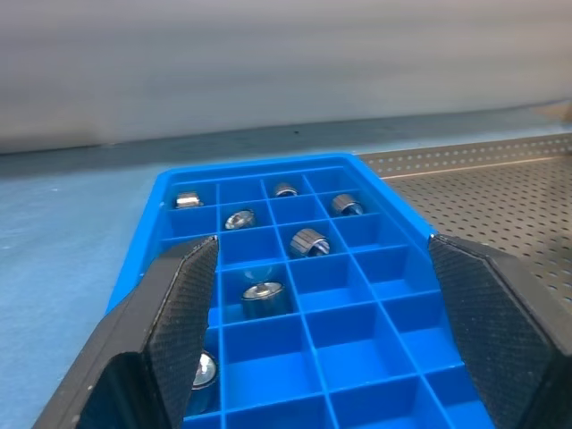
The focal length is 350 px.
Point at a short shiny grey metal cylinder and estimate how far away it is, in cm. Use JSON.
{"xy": [264, 299], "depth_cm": 25.2}
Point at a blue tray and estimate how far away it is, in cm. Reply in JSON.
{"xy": [362, 357], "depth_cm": 22.9}
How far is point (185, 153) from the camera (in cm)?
63.9
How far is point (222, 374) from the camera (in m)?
0.18
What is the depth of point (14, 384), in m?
0.23
